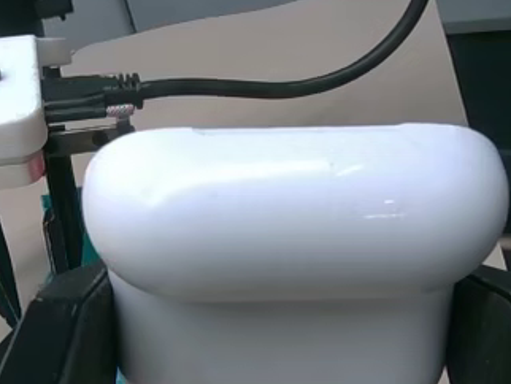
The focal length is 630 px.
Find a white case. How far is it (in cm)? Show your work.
Location: (299, 272)
Opposite edges: (111, 282), (467, 275)
Size in pixels = √((467 - 111)² + (282 - 275)²) = 356 px
Real size ≈ 4.6 cm
Depth = focal length × real size / size in pixels = 630 × 4.6 / 356 = 8.1 cm
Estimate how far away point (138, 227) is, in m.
0.072
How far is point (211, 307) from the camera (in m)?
0.086
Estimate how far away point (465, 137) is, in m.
0.076
